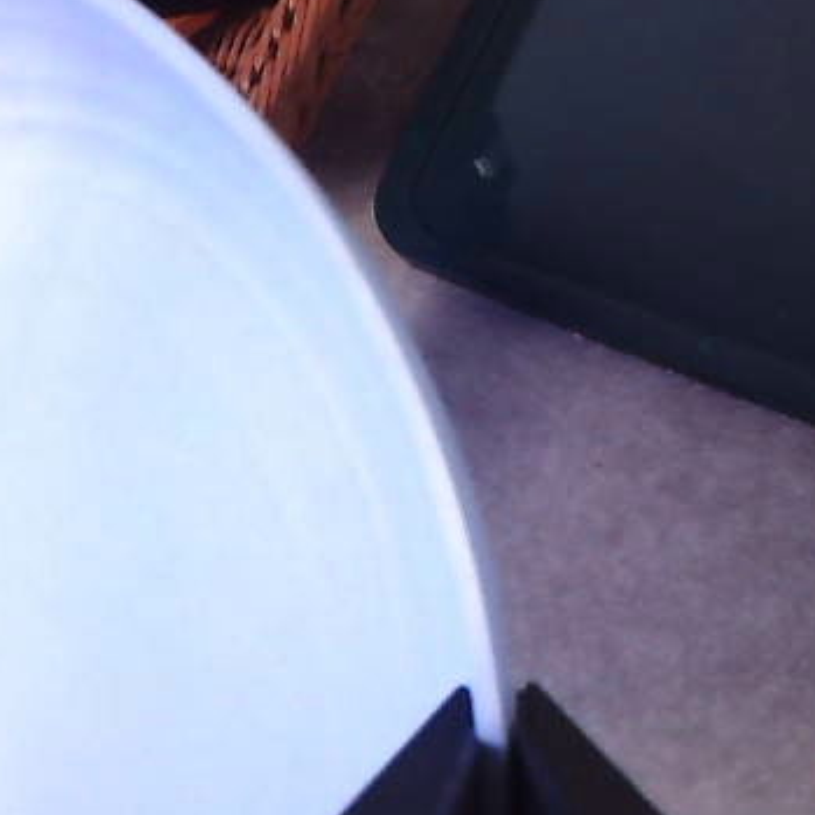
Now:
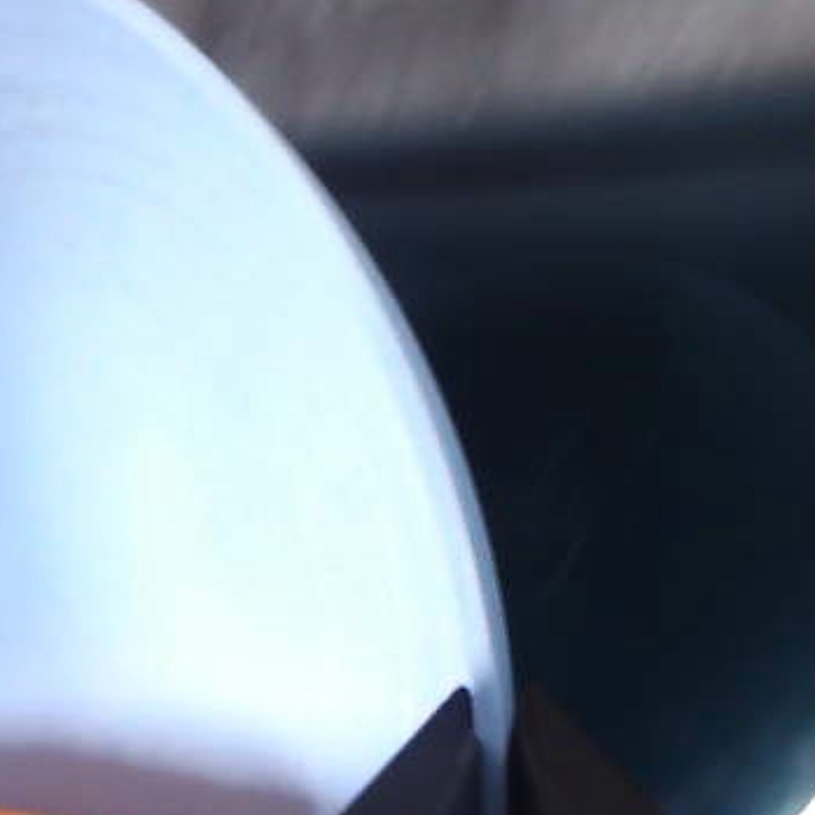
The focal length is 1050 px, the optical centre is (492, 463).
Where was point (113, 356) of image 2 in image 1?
out of view
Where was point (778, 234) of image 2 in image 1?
out of view
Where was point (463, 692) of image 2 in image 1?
on the gripper
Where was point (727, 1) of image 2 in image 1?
out of view
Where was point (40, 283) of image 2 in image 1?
out of view
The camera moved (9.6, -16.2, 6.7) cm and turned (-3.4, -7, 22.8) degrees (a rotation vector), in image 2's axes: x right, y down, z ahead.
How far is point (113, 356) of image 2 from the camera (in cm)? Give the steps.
In image 1: out of view, so can't triangulate
Estimated depth ~ 14.6 cm
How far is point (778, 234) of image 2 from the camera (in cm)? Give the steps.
In image 1: out of view, so can't triangulate
Estimated depth ~ 18.8 cm
